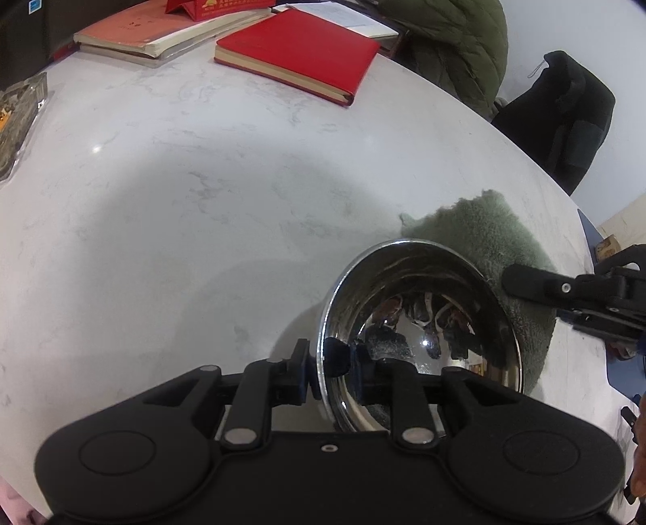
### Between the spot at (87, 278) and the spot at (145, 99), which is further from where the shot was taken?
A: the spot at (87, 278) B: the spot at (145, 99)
B

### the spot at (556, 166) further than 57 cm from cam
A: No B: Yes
B

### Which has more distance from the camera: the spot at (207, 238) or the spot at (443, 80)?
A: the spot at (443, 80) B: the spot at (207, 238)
A

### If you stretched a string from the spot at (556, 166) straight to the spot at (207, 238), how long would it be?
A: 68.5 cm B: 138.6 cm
B

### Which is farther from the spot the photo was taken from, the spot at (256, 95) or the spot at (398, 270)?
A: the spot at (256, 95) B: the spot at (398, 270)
A

